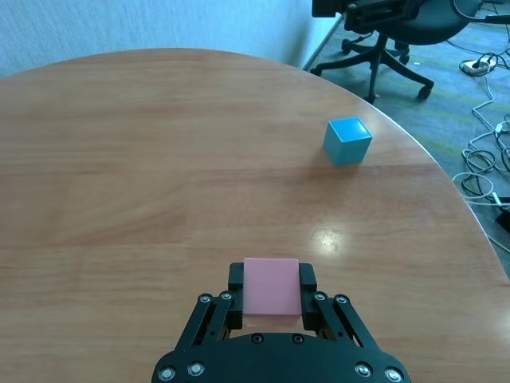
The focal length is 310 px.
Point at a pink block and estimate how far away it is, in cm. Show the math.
Pixel: (272, 297)
Edge pixels: (272, 258), (272, 325)
Apparent size = 325 − 258 = 67 px
Physical size ≈ 3.3 cm
Depth = focal length × physical size / apparent size = 310 × 3.3 / 67 = 15.3 cm
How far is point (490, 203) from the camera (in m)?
1.217
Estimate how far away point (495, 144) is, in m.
1.437
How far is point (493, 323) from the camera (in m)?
0.204
